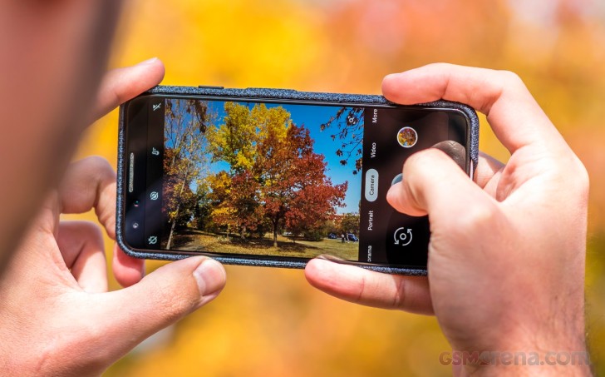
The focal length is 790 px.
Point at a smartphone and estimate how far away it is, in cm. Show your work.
Position in the image: (276, 176)
Opposite edges: (119, 176), (470, 174)
Size in the image = √((470 - 119)² + (176 - 174)²) = 351 px
True size ≈ 15.5 cm
Distance from the camera = focal length · true size / size in the image = 790 · 15.5 / 351 = 34.9 cm
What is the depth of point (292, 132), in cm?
34.9
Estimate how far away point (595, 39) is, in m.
0.446
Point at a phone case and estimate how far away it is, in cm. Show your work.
Position in the image: (270, 96)
Opposite edges: (118, 188), (477, 133)
Size in the image = √((477 - 118)² + (188 - 133)²) = 363 px
True size ≈ 16.1 cm
Distance from the camera = focal length · true size / size in the image = 790 · 16.1 / 363 = 35.0 cm
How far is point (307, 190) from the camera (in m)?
0.349
